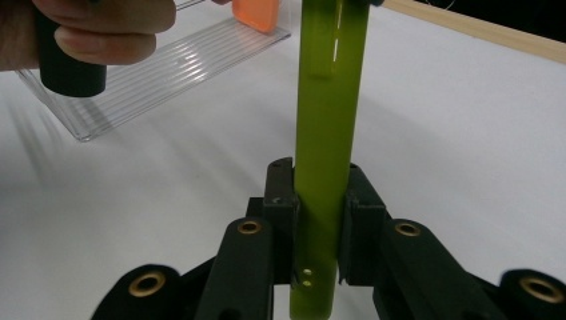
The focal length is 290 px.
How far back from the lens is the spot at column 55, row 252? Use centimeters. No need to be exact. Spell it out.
Eighteen centimetres
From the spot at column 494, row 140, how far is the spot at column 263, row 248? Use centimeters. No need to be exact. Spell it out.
Twenty-three centimetres
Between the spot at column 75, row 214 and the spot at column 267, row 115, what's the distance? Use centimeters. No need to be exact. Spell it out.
Sixteen centimetres
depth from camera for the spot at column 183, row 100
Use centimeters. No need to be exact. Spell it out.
Twenty-seven centimetres
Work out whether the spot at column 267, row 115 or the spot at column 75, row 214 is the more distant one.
The spot at column 267, row 115
